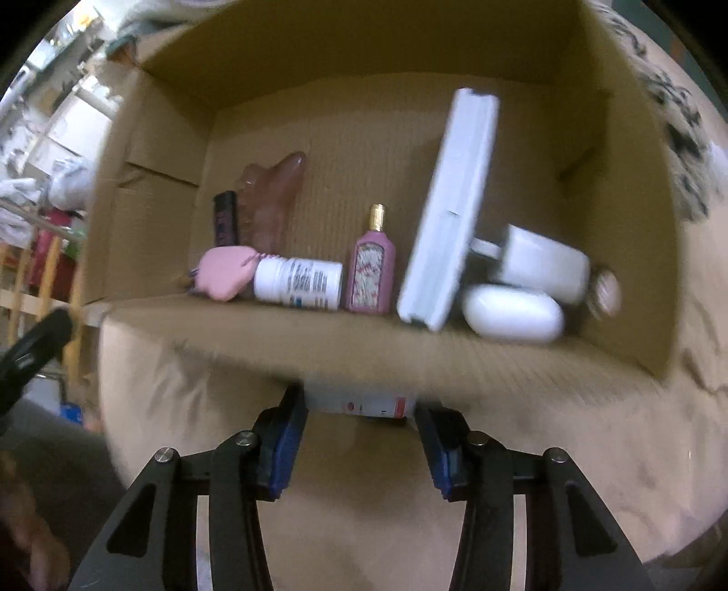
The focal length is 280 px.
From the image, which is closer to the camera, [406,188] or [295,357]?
[295,357]

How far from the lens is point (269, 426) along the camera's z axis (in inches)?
3.28

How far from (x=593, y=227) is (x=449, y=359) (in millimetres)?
105

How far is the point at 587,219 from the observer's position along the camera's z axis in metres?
0.102

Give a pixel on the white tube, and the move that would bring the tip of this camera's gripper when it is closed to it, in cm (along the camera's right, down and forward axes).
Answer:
(362, 405), offset (-0.1, 0.0, -1.9)

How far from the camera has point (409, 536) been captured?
12.7 cm

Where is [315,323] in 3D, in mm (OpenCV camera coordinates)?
(-21, 3, 124)

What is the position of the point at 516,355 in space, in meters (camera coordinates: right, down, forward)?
(0.052, 0.014, 0.084)

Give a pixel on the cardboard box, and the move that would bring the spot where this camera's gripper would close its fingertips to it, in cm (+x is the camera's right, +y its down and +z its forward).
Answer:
(319,337), offset (-1.7, -2.9, -2.8)

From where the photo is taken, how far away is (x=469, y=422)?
0.135m

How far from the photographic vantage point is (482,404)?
135 millimetres

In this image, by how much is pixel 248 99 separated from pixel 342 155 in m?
0.120

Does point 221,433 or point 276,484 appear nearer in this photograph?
point 276,484

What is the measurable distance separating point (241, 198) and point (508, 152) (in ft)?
0.605

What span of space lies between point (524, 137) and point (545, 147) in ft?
0.051

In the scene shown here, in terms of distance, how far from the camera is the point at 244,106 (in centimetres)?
17.8

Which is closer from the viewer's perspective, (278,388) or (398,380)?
(398,380)

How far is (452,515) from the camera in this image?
125 mm

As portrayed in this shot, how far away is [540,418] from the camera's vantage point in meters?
0.125
